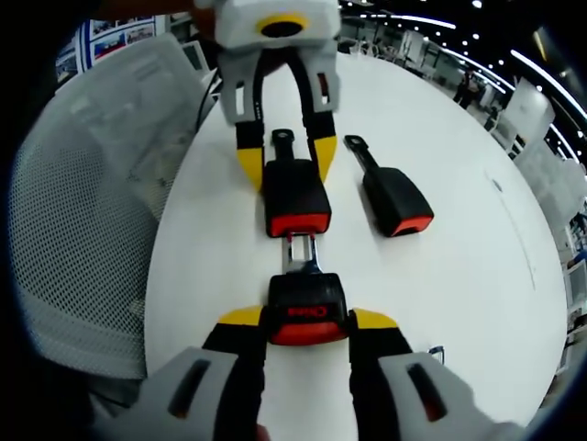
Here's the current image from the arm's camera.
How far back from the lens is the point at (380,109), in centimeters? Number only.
33.0
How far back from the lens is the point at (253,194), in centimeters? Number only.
17.8
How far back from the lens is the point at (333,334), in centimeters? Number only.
10.2
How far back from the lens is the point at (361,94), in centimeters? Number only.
37.1
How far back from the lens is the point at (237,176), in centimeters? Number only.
18.8
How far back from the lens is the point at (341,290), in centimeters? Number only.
11.7
